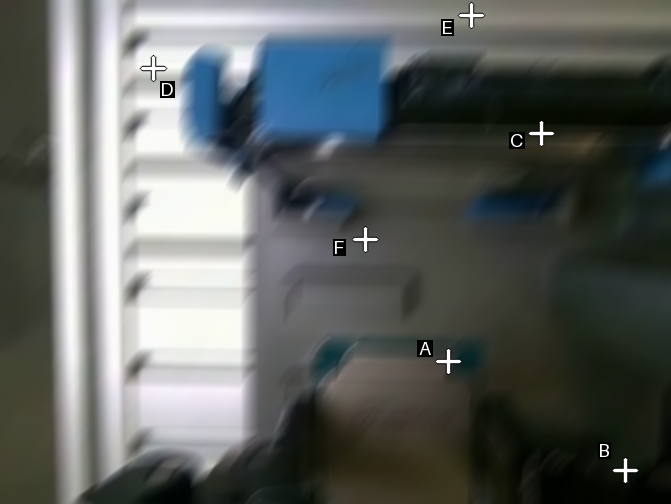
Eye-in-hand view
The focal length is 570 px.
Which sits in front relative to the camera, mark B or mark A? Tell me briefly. I'd say mark A.
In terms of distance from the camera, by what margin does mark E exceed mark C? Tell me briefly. Looks like 14.9 cm.
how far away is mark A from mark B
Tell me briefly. Somewhere around 17.9 cm.
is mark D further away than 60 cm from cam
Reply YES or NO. NO
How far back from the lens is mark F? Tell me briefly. The camera is 26.7 cm from mark F.
